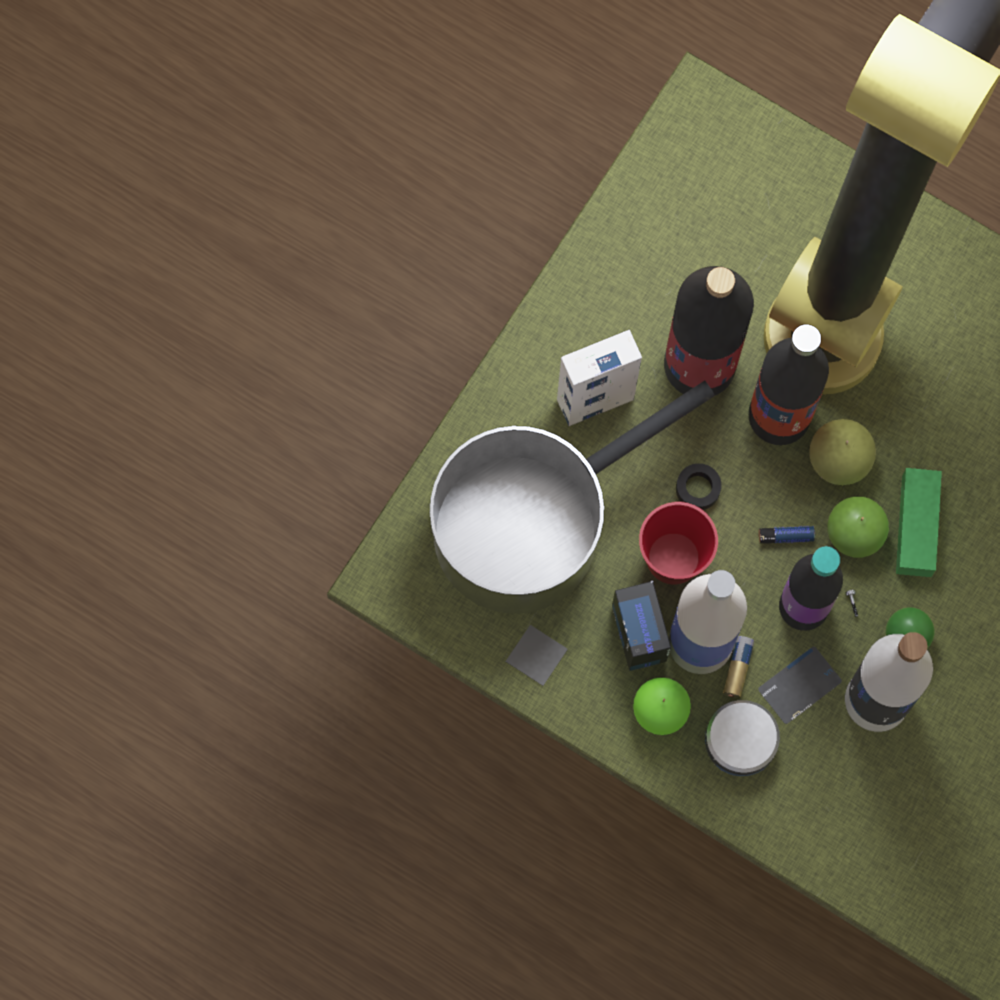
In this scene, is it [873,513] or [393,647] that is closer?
[873,513]

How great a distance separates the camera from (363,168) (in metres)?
4.468

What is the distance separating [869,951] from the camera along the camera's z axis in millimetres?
4188

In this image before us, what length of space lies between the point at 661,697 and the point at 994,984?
50.3cm

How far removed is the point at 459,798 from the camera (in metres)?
4.235

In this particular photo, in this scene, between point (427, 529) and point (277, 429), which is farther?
point (277, 429)

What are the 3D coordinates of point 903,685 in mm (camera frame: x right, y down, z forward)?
(446, 205, 3422)

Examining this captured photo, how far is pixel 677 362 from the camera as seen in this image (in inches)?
143.34

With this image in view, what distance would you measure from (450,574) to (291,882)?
76.1cm

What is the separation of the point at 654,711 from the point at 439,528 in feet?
1.130

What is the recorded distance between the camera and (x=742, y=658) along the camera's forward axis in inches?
142.71

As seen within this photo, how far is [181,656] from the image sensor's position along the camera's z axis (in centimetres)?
428.1

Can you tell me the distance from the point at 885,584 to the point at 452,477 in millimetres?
529

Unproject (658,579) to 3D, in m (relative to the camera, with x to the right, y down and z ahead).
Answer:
(0.188, 0.094, 3.665)

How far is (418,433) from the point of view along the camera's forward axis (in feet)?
14.328

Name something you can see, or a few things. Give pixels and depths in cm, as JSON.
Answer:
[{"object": "box", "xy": [598, 378], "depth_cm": 357.0}]

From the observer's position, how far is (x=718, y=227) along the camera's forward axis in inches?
148.96
